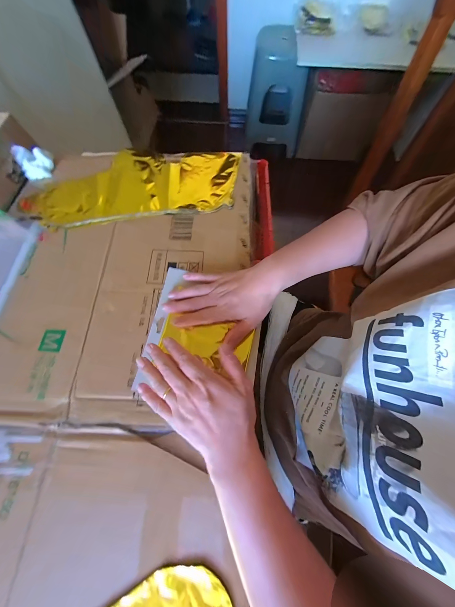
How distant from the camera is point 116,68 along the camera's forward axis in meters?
1.103

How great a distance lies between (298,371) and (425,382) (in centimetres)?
19.2

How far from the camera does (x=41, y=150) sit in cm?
41.7

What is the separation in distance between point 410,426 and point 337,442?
8.1cm

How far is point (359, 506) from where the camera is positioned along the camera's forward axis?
182 millimetres

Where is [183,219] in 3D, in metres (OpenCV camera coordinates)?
(-0.081, -0.155, 0.384)

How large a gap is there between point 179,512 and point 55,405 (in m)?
0.210

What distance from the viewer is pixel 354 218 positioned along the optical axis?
0.947 ft

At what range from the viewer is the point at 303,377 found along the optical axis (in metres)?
0.339

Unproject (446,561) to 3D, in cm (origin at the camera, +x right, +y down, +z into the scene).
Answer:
(13.2, 15.6, 12.5)

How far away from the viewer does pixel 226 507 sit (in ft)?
0.622

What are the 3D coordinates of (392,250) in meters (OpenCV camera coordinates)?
(0.196, -0.063, 0.246)

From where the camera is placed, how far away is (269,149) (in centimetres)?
150.4

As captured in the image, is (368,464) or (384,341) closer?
(368,464)

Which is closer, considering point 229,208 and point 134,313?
point 134,313

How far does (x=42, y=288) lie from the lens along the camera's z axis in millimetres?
348

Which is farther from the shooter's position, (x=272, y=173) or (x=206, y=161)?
(x=272, y=173)

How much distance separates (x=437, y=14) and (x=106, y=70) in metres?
1.450

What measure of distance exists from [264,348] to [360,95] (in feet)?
5.423

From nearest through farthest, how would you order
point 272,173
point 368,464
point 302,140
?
point 368,464 < point 302,140 < point 272,173

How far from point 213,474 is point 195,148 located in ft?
8.390

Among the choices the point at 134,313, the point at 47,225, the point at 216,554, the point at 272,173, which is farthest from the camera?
the point at 272,173

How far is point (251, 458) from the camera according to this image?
20.0cm
